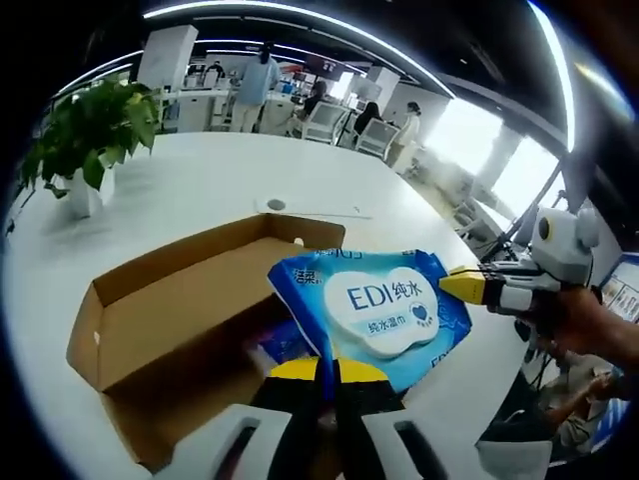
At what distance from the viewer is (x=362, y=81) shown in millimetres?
2406

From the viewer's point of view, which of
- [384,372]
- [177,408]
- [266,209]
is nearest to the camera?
[384,372]

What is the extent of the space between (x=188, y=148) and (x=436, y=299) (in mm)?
780

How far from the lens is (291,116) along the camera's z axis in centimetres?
225.5

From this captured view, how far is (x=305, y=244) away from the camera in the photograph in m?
0.287

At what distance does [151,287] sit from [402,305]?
0.284 meters

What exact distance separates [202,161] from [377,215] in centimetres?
53.2

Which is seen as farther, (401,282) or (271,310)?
(271,310)

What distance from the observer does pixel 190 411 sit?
14.2 cm

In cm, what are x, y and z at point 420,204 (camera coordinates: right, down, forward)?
(37.1, -22.7, 77.6)

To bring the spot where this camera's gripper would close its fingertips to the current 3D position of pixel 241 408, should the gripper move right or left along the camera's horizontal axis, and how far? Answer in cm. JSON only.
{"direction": "left", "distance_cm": 2.9}

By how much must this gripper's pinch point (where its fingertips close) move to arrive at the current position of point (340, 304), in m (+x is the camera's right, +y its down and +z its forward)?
(0.010, -0.023, 0.007)

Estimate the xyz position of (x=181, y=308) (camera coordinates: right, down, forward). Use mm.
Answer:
(-143, 46, 163)

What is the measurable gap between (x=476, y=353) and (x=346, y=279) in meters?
0.399

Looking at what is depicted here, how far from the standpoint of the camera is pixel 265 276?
0.214 m

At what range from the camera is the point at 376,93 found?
2.594 metres

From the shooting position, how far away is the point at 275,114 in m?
2.191

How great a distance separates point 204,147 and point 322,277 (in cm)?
70.0

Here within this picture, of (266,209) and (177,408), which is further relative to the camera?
(266,209)

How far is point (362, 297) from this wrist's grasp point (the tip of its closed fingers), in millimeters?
40

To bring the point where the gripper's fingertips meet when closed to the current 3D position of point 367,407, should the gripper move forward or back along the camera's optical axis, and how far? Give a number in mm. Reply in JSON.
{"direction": "back", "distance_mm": 61}

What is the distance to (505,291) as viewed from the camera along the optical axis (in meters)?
0.136

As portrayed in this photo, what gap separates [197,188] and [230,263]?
278mm

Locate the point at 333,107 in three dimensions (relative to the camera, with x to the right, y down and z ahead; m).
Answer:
(0.051, -1.721, 1.910)

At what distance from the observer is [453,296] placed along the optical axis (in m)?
0.180

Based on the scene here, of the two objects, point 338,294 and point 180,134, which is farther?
point 180,134

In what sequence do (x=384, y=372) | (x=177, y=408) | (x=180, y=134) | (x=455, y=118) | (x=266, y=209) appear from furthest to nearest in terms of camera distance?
(x=455, y=118)
(x=180, y=134)
(x=266, y=209)
(x=177, y=408)
(x=384, y=372)
